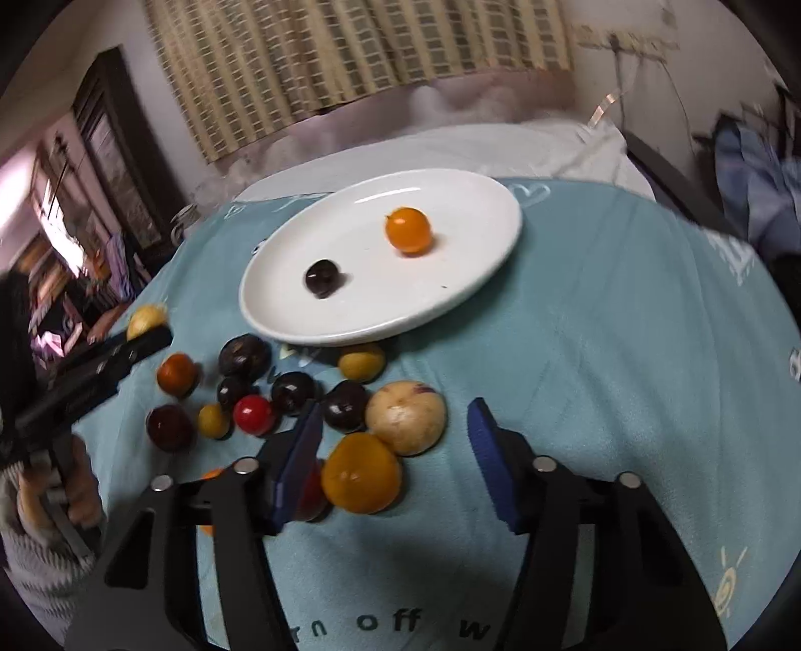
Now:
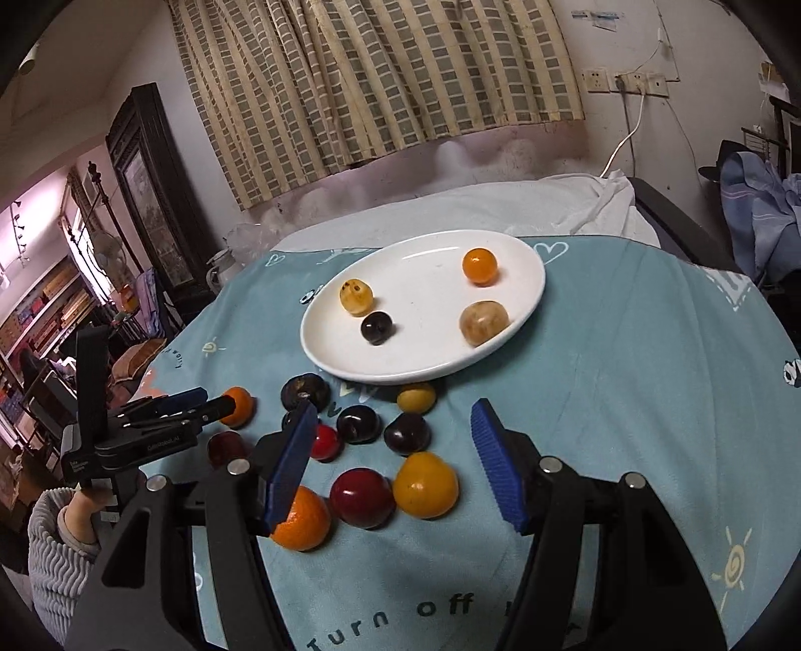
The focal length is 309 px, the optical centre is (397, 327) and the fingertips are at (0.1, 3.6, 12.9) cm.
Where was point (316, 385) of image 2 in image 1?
[253, 348]
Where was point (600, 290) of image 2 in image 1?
[589, 239]
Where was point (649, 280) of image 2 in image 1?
[643, 234]
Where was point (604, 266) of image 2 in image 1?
[591, 214]
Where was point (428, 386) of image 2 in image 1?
[375, 348]
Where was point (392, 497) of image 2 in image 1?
[322, 485]
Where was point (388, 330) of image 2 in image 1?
[334, 281]
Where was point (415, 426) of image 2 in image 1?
[357, 398]
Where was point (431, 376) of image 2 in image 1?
[381, 336]
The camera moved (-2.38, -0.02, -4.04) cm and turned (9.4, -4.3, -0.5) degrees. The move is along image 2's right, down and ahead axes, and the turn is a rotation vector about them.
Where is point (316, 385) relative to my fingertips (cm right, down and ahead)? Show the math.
Match in image 1: (253, 348)
Lens distortion: too large to triangulate
Depth ≈ 26.2 cm
Right of the camera ≈ -7.1 cm
Down from the camera ≈ 5.2 cm
From the fingertips = (right, down, depth) - fingertips = (-7.1, 5.2, 26.2) - (0.1, 3.6, 12.9) = (-7.2, 1.6, 13.3) cm
Between the fingers? no
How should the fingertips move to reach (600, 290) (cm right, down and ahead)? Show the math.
Match in image 1: (589, 239)
Lens distortion: too large to triangulate
Depth ≈ 22.6 cm
Right of the camera ≈ 17.8 cm
Down from the camera ≈ -3.2 cm
From the fingertips = (right, down, depth) - fingertips = (17.8, -3.2, 22.6) - (0.1, 3.6, 12.9) = (17.7, -6.8, 9.7) cm
Between the fingers? no
